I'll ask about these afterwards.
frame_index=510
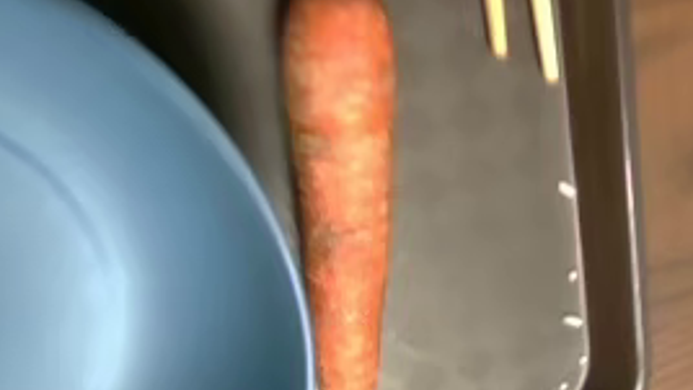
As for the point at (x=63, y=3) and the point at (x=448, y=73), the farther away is the point at (x=448, y=73).
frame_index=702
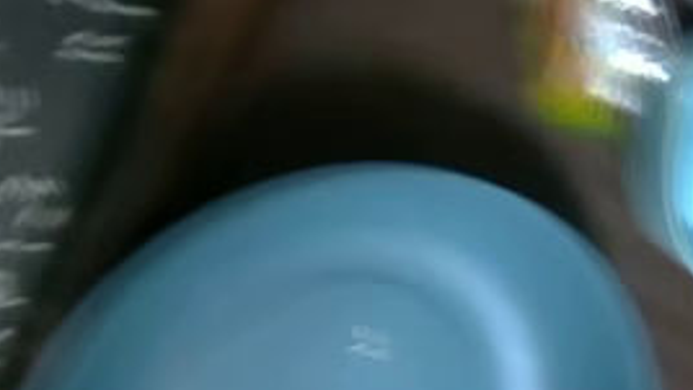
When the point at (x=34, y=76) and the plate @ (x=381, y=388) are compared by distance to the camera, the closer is the point at (x=34, y=76).
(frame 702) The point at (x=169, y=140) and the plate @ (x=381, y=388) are 0.114 m apart.
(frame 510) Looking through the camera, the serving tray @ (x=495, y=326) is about 0.257 m away.
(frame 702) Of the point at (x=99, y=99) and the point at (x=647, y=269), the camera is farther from the point at (x=647, y=269).
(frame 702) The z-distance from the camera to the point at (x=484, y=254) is 0.296 m.
